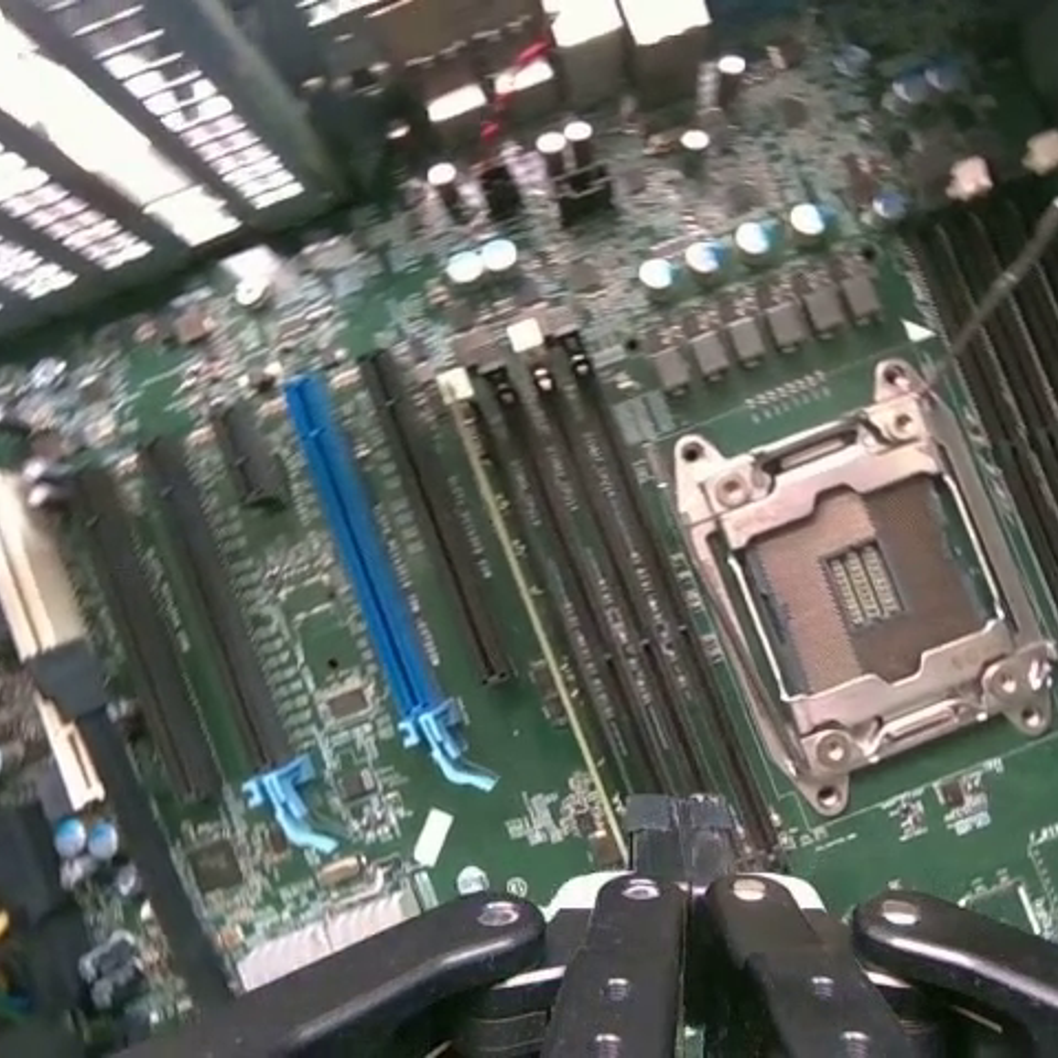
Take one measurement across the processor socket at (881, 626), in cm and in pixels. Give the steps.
Actual size: about 8.3 cm
Edges: (806, 432), (926, 740)
Size in the image = sqrt((926 - 806)^2 + (740 - 432)^2) = 331 px
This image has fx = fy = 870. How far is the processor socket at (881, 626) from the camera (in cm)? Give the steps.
Distance = focal length * actual size / size in the image = 870 * 8.3 / 331 = 21.8 cm
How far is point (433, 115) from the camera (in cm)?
21.4
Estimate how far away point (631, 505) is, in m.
0.220
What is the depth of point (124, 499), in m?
0.227
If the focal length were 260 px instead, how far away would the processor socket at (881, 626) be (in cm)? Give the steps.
Distance = focal length * actual size / size in the image = 260 * 8.3 / 331 = 6.5 cm
